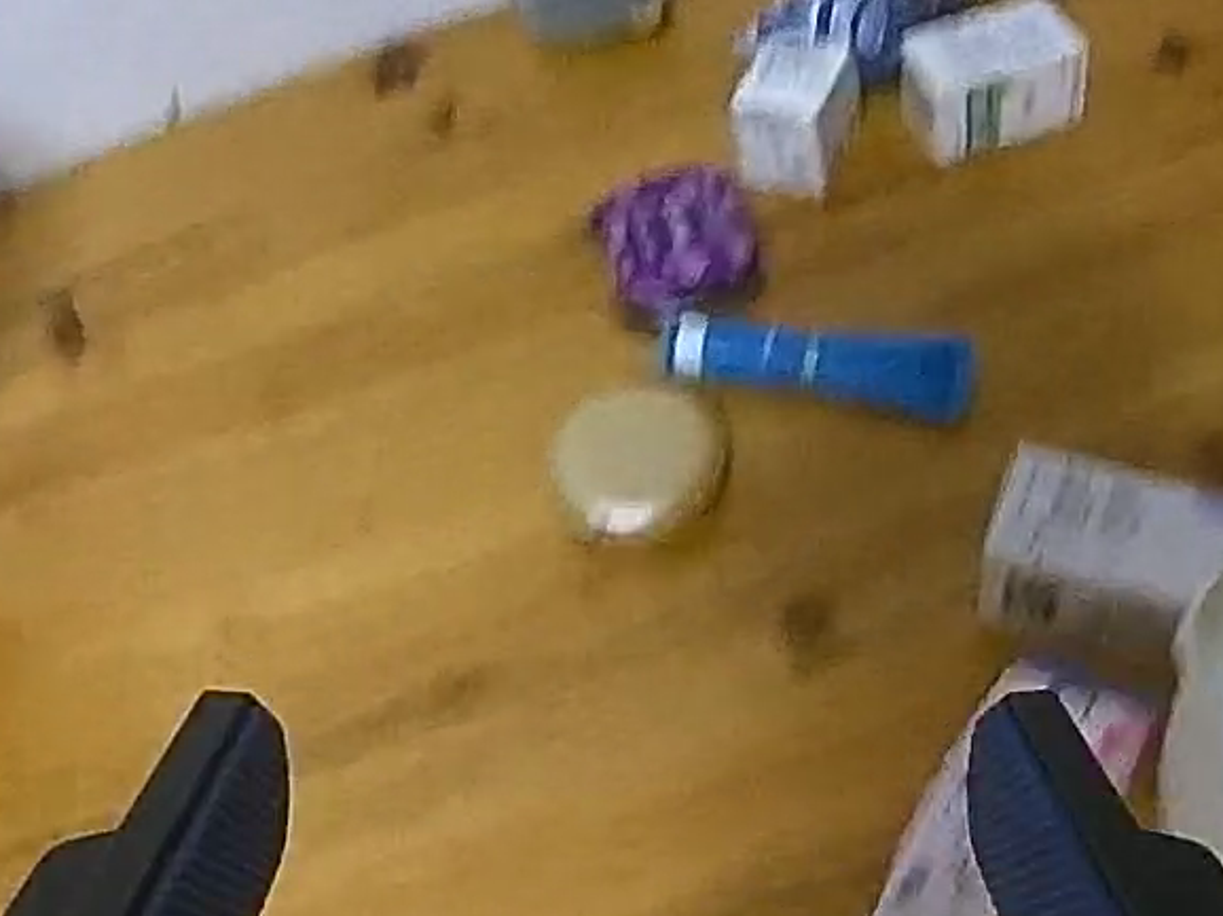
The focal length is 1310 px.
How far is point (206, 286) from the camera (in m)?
0.49
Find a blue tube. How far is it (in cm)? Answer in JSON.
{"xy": [910, 375], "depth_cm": 39.4}
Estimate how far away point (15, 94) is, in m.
0.52
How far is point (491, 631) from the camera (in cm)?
37.5
